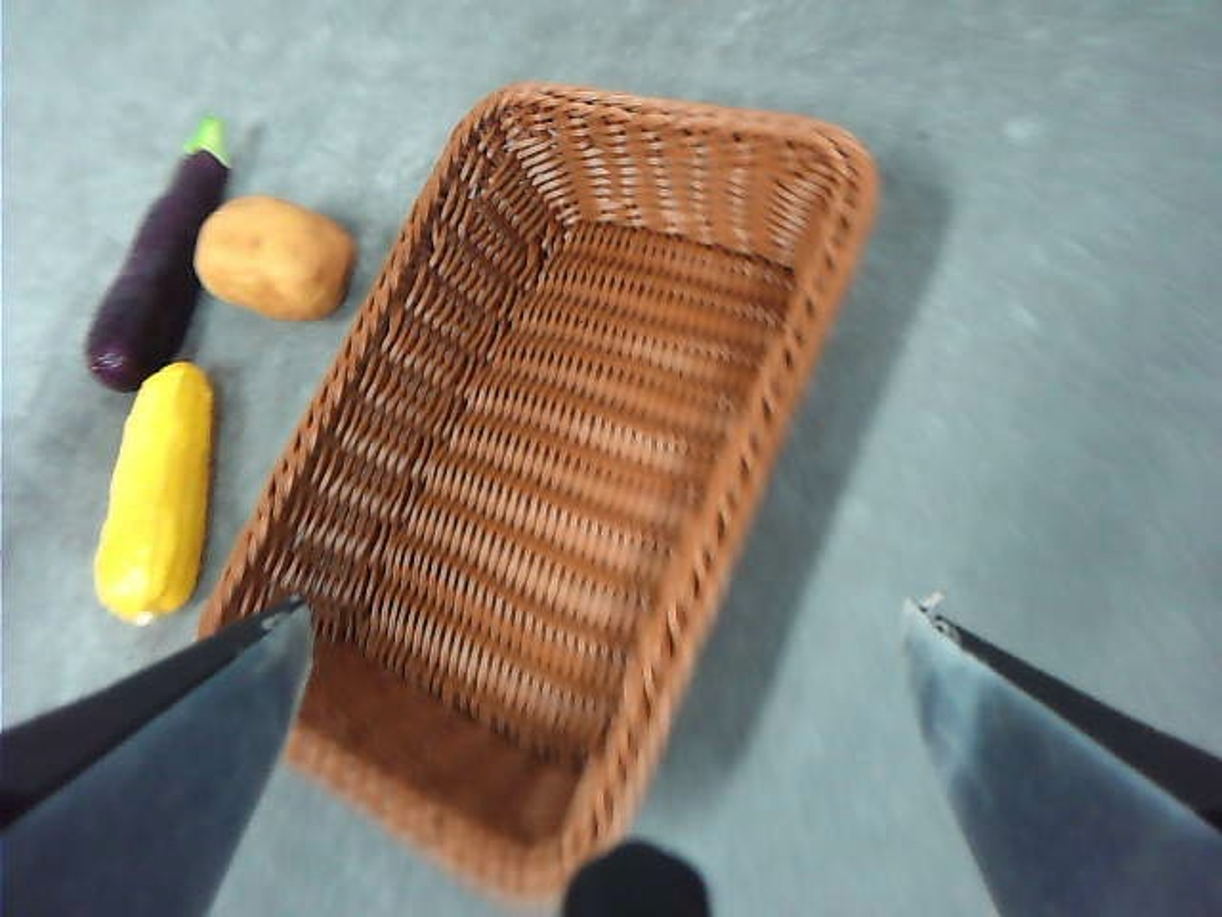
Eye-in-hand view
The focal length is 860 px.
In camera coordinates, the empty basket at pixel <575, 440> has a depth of 374mm.
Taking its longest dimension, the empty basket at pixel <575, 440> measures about 288mm.
